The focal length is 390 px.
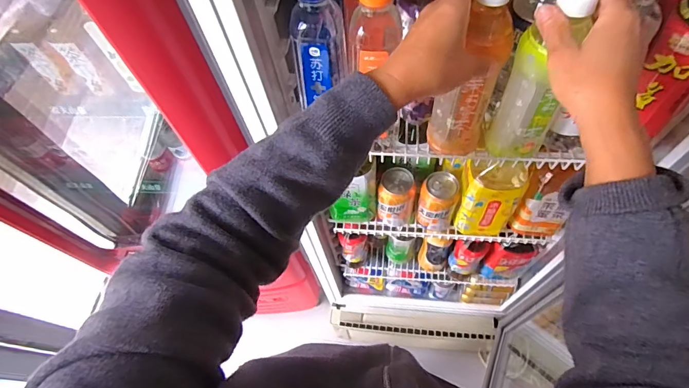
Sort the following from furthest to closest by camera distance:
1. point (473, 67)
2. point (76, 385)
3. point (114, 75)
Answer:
point (114, 75), point (473, 67), point (76, 385)

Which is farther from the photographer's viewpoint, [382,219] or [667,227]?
[382,219]

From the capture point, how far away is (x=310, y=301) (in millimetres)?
1353

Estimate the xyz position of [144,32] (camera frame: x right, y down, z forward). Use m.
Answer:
(-0.209, -0.169, 0.406)

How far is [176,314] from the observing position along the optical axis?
0.759 feet

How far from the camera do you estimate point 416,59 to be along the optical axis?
307 mm

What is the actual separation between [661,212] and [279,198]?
26.5 cm

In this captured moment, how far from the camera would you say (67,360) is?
0.209 m

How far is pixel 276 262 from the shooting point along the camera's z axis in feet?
1.021

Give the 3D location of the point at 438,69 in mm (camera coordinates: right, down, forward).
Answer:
(74, -98, 307)

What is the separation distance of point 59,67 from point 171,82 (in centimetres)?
32.9

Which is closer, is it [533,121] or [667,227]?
[667,227]

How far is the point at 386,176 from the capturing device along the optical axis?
658 mm

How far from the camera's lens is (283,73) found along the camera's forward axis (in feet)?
1.465

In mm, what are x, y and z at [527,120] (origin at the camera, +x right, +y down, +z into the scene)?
(195, -78, 413)

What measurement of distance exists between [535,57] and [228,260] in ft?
1.051

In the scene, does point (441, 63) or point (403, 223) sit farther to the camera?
point (403, 223)

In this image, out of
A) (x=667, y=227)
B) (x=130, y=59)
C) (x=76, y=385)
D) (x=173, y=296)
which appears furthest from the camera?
(x=130, y=59)

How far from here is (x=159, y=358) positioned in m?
0.216

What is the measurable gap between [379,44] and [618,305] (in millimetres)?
295

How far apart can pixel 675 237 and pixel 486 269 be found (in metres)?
0.653

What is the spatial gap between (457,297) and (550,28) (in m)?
0.921

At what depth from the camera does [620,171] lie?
0.909 feet
